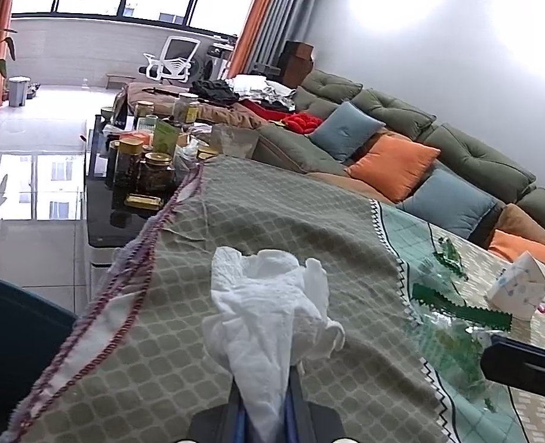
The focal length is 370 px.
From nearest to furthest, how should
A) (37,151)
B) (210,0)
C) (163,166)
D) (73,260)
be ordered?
1. (163,166)
2. (73,260)
3. (37,151)
4. (210,0)

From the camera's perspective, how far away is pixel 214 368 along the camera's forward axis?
0.169 meters

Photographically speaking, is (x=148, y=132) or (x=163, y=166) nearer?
(x=163, y=166)

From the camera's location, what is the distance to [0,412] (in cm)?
24.3

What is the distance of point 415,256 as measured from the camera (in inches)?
15.61

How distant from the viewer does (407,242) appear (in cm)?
42.1

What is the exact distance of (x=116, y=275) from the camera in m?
0.213

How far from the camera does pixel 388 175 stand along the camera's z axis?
6.148 ft

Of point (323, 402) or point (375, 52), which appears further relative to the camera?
point (375, 52)

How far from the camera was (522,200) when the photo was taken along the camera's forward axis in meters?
1.475

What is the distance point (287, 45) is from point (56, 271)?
10.187 feet

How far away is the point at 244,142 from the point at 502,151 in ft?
4.882

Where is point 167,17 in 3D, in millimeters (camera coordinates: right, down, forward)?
(-1288, -2654, 4043)

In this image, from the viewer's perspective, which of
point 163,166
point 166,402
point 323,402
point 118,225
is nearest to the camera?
point 166,402

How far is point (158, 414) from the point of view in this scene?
0.136m

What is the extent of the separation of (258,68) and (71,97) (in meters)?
1.932

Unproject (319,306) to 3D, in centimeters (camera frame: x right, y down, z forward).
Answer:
(1.8, 3.2, 13.7)

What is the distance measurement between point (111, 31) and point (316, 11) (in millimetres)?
2363

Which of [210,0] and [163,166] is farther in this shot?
[210,0]

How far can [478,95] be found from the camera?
75.24 inches

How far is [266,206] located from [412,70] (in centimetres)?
249.7

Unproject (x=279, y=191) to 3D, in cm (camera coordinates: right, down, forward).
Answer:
(0.7, -3.4, 41.6)

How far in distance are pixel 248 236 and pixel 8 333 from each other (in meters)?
0.221
